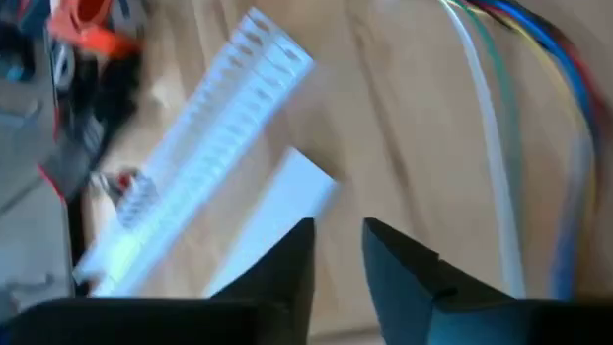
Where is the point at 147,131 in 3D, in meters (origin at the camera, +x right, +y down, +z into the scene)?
(-0.212, -0.054, 0.426)

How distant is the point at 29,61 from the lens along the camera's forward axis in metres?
3.168

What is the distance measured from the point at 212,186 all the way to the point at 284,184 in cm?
10.0

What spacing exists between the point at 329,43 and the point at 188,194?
0.696 ft

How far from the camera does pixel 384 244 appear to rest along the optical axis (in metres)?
0.082

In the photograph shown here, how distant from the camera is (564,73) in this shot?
19.7 cm

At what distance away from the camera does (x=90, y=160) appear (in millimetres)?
486

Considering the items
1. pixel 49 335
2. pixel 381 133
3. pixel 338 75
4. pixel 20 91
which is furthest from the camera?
pixel 20 91

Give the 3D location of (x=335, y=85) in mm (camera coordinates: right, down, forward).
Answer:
(25, -76, 282)

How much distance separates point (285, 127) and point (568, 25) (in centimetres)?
21.7

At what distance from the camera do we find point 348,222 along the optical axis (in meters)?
0.263

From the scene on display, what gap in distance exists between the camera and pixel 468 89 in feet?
0.737

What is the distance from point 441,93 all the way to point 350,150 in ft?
0.267

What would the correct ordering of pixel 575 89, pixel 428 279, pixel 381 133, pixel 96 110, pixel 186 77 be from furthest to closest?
1. pixel 96 110
2. pixel 186 77
3. pixel 381 133
4. pixel 575 89
5. pixel 428 279

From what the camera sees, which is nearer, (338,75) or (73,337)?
(73,337)

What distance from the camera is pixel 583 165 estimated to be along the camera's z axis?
7.40 inches

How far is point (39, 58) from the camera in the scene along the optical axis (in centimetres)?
311.2

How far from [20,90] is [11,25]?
0.615 metres

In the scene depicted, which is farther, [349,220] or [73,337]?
[349,220]

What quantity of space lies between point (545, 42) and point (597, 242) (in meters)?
0.127

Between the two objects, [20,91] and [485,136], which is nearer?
[485,136]

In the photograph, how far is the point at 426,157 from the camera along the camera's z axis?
23.5 cm

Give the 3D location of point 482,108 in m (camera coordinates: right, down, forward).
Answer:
(0.121, -0.044, 0.219)
